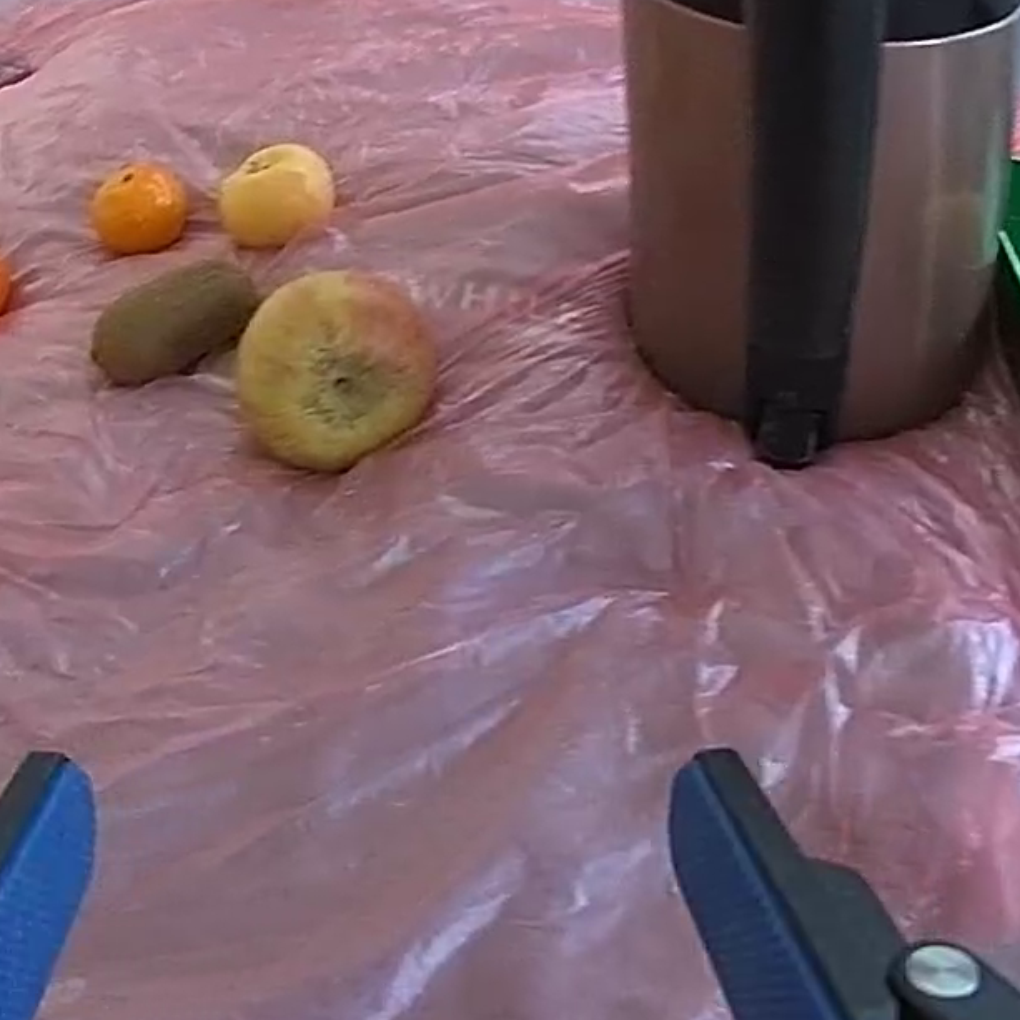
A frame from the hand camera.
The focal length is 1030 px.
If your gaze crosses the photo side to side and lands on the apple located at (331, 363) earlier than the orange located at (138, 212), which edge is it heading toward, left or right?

left

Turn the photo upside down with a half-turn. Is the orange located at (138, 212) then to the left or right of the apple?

right

